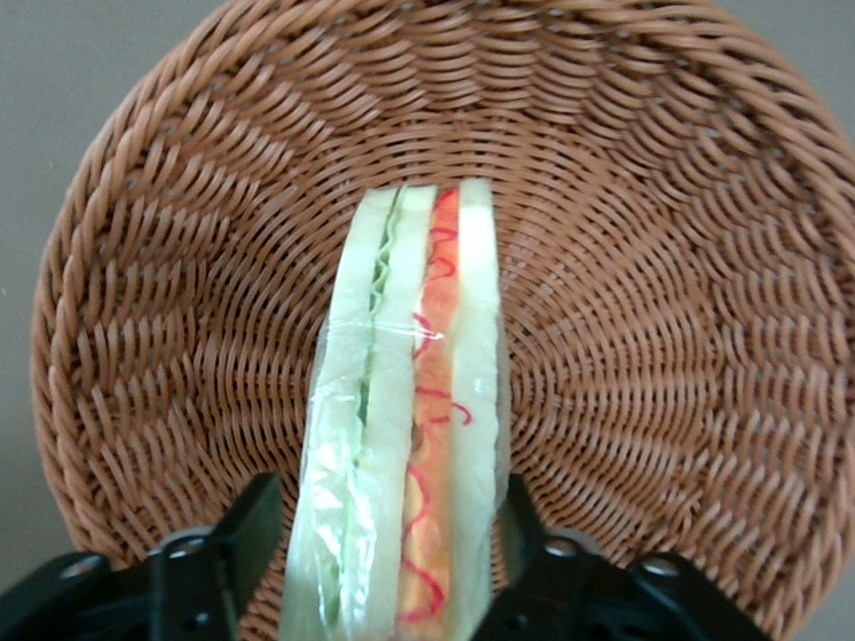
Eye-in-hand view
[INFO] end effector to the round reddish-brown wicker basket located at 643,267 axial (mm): 53
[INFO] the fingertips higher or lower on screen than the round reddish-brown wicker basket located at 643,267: lower
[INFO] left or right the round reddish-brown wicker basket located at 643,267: right
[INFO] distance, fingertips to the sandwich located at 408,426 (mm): 42
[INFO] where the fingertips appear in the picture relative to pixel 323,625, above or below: above
